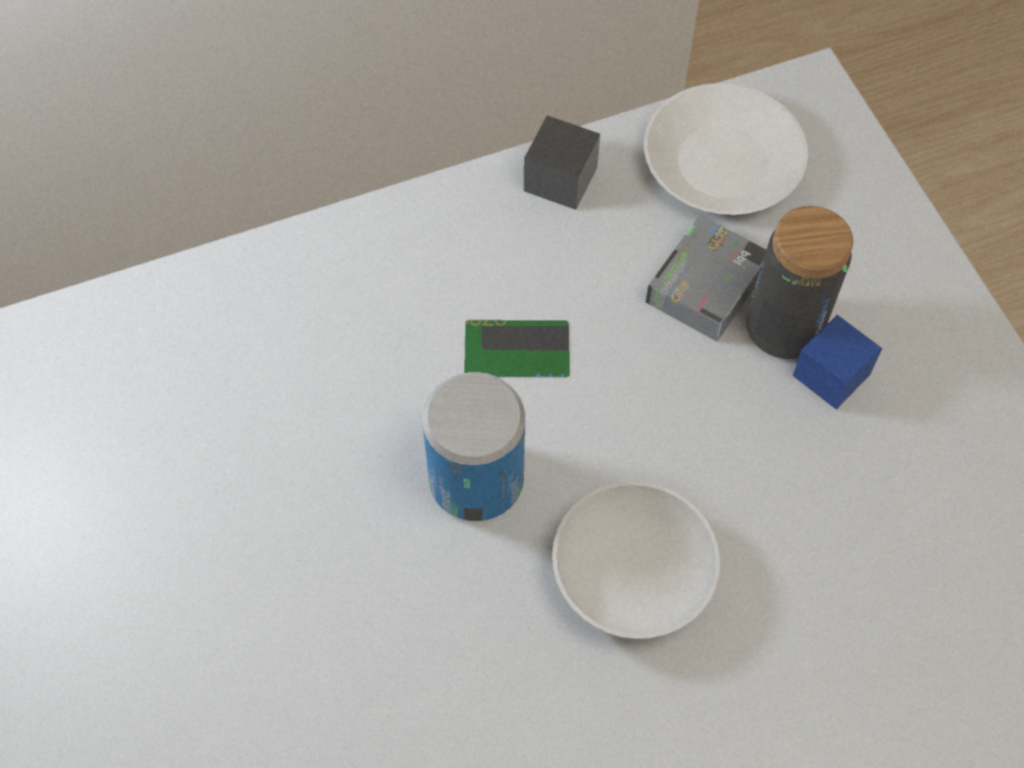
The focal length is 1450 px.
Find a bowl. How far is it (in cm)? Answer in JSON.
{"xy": [636, 560], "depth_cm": 109.2}
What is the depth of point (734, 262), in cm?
119.2
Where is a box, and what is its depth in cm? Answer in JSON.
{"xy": [707, 278], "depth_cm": 118.5}
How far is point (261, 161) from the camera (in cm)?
157.2
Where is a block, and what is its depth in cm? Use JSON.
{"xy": [836, 361], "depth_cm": 112.8}
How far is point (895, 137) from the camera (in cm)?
229.4
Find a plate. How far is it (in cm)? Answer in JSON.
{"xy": [725, 148], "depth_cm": 127.8}
